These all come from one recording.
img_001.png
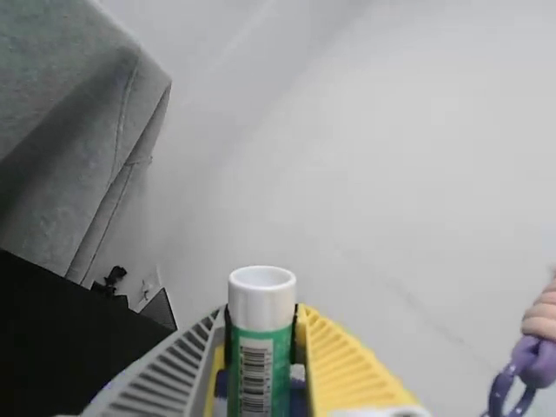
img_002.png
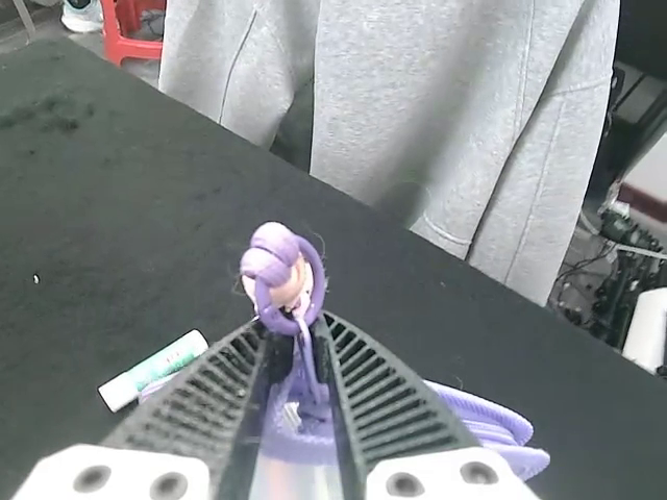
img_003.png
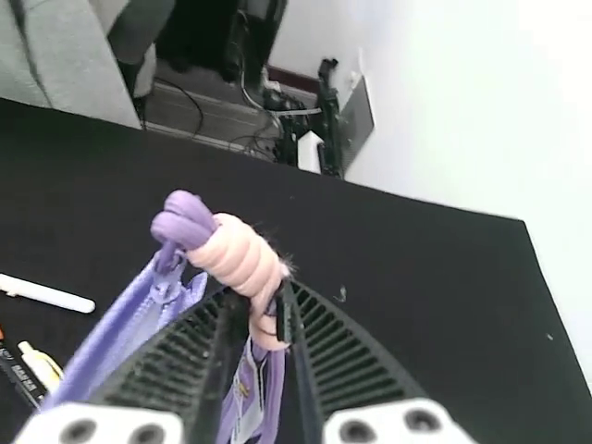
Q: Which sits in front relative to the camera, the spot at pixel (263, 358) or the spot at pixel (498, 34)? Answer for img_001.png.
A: the spot at pixel (263, 358)
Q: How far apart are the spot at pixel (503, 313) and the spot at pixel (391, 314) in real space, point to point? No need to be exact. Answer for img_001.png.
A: 8 inches
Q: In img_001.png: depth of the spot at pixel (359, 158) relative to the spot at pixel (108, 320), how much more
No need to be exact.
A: 27 inches
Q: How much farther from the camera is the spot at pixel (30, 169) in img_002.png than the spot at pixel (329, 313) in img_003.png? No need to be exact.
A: 15 inches
